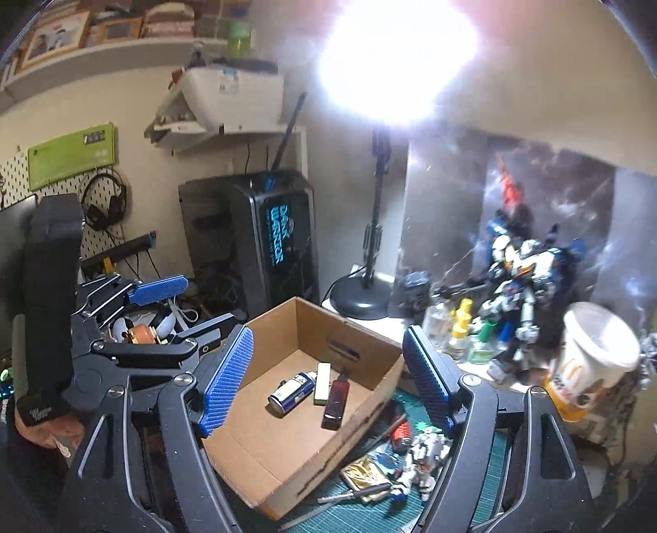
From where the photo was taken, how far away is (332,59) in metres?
0.500

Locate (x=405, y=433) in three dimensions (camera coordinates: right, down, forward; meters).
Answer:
(0.139, 0.295, 0.355)

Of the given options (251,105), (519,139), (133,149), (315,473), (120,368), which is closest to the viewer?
(120,368)

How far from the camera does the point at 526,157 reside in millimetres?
320

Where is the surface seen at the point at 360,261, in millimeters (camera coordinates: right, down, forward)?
(91, -7, 662)

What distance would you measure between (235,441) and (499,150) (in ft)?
2.375

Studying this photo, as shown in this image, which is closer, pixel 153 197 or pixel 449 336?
pixel 449 336

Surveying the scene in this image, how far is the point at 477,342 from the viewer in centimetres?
35.9

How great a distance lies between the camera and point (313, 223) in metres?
0.620

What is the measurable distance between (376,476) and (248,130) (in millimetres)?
698

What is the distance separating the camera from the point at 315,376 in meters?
0.492

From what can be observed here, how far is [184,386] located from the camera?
0.069 metres

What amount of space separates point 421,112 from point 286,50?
0.513 metres

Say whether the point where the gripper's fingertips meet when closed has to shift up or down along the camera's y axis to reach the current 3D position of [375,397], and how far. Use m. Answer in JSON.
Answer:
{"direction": "down", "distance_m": 0.161}

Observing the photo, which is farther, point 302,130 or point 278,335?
point 302,130

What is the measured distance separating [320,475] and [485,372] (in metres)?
0.312

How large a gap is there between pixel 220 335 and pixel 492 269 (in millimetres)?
430

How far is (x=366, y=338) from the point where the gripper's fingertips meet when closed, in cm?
34.2

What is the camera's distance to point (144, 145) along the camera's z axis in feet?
2.236

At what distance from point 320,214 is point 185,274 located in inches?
26.11

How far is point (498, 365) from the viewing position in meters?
0.314

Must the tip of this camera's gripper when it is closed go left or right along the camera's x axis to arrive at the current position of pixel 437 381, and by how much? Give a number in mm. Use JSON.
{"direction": "right", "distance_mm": 40}

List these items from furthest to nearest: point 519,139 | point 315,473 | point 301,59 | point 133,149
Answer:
point 133,149
point 301,59
point 519,139
point 315,473

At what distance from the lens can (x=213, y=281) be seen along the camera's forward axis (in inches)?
31.70

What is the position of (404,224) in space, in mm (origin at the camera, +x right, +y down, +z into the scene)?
(138, -70, 427)

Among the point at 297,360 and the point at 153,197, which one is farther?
the point at 153,197

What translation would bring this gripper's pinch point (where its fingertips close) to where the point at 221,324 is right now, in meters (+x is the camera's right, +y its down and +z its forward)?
(-0.073, 0.005, 0.032)
